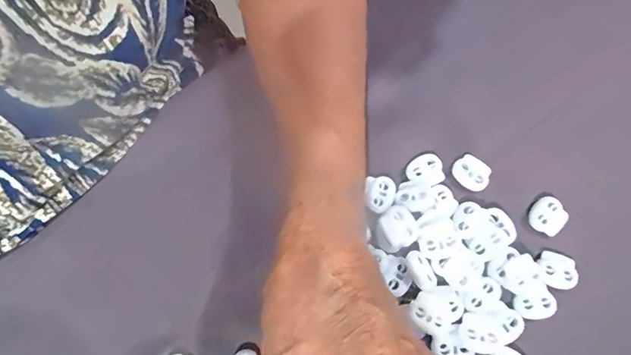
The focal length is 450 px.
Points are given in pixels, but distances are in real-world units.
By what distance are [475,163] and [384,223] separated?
0.226 feet

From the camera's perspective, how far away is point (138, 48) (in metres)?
0.22

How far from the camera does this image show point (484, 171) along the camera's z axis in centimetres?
26.5

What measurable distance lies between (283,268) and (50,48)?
128 mm

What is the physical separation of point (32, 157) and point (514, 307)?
0.26m

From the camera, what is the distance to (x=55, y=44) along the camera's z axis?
17.8 cm

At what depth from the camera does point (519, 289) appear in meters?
0.24

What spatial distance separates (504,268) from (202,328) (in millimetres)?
165

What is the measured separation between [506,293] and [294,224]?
5.06 inches

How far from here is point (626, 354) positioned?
511mm

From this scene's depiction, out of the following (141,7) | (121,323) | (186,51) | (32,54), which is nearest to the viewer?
(32,54)

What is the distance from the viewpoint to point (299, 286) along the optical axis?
18.2 cm

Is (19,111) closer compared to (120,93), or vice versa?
(19,111)

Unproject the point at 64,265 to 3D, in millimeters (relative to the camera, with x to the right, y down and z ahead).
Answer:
(-138, 48, 246)

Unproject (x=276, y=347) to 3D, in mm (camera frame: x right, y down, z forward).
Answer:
(-15, 67, 178)

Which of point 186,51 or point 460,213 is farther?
point 186,51

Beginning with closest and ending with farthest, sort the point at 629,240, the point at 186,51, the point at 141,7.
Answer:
the point at 141,7, the point at 186,51, the point at 629,240

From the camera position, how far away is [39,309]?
241mm

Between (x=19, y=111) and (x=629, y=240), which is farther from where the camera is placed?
(x=629, y=240)

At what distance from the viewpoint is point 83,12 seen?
0.18m

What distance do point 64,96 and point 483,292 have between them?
226mm

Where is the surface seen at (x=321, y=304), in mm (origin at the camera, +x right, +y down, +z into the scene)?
(3, 50, 178)

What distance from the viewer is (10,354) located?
9.21 inches
